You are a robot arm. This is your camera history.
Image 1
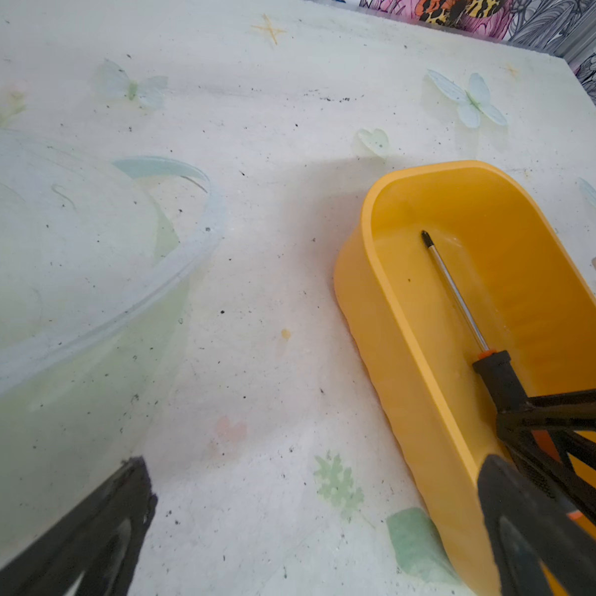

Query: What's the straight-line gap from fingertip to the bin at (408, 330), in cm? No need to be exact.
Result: 9cm
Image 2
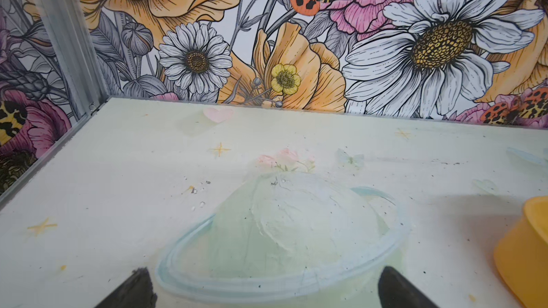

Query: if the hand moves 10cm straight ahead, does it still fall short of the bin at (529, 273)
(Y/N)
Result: N
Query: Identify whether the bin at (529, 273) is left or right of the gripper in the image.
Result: right
